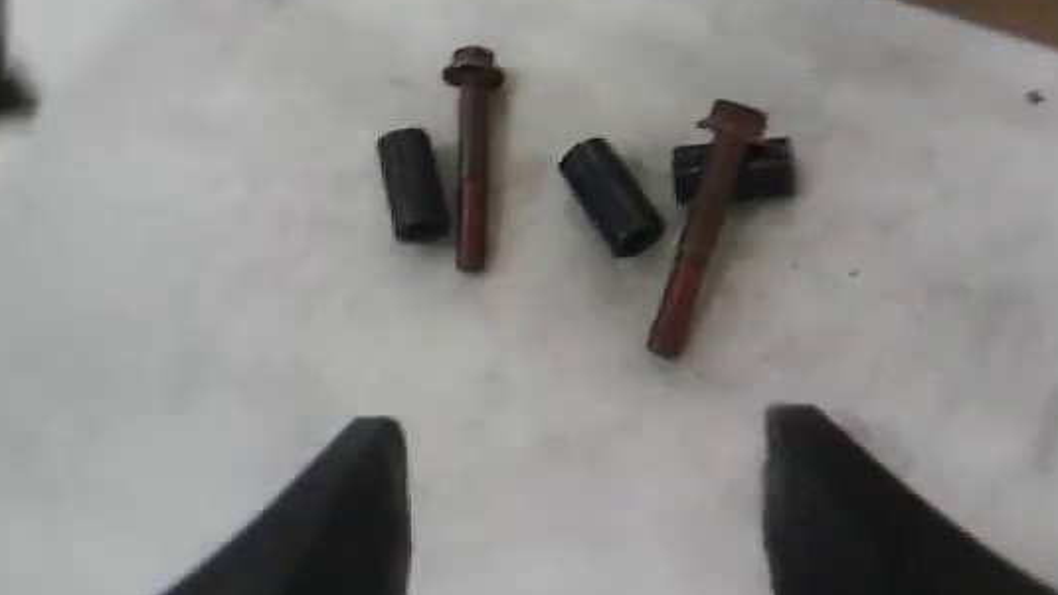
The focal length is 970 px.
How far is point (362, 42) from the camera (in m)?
0.34
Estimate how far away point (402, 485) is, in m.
0.12
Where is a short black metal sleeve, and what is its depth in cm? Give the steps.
Pixel: (621, 212)
Edges: (578, 147), (646, 249)
Apparent size = √((646 − 578)² + (249 − 147)²) = 123 px
Actual size ≈ 3.6 cm
Distance = focal length × actual size ÷ apparent size = 970 × 3.6 ÷ 123 = 28.4 cm
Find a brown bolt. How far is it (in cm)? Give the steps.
Pixel: (734, 123)
Edges: (651, 350), (741, 105)
Apparent size = √((741 − 651)² + (350 − 105)²) = 261 px
Actual size ≈ 7.2 cm
Distance = focal length × actual size ÷ apparent size = 970 × 7.2 ÷ 261 = 26.8 cm
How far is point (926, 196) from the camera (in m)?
0.27
